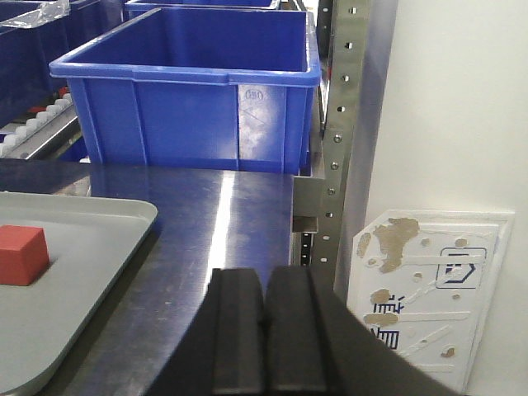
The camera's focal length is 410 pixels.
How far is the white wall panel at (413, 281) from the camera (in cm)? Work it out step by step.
Actual span ≈ 31.3 cm
Edge pixels: (350, 264), (490, 303)
Span in pixels = √((490 − 350)² + (303 − 264)²) = 145 px
Distance from the camera = focal length × actual span / span in pixels = 410 × 31.3 / 145 = 88.5 cm
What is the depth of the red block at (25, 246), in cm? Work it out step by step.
Actual span ≈ 4.8 cm
Edge pixels: (25, 226), (25, 285)
Span in pixels = 285 − 226 = 59 px
Distance from the camera = focal length × actual span / span in pixels = 410 × 4.8 / 59 = 33.4 cm
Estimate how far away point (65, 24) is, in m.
0.87
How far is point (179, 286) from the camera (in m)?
0.34
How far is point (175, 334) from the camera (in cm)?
29.1
